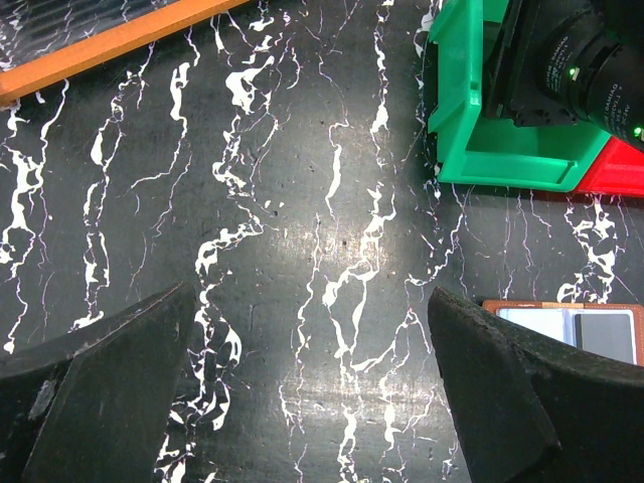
[INFO] the point at (310, 47) camera range: 354 millimetres
[INFO] the point at (449, 117) camera range: 306 millimetres
[INFO] the point at (91, 433) camera range: 81 millimetres
[INFO] the point at (449, 438) camera range: 327 millimetres
[INFO] the point at (479, 213) camera range: 354 millimetres
[INFO] the point at (527, 458) camera range: 80 millimetres
